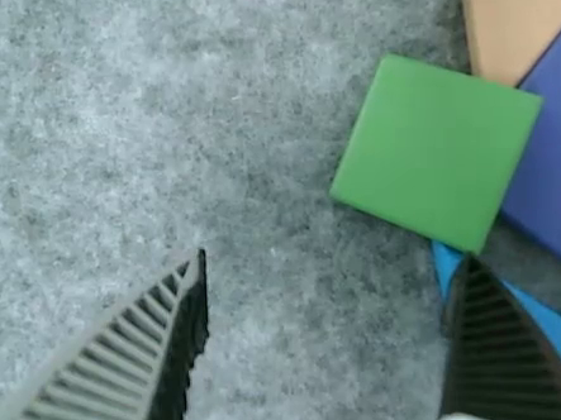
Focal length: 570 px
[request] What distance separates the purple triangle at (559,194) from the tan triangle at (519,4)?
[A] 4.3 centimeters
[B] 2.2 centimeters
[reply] A
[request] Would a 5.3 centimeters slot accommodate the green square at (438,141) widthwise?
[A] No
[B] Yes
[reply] B
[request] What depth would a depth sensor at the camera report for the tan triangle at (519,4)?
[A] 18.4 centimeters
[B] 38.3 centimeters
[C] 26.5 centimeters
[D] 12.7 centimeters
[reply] D
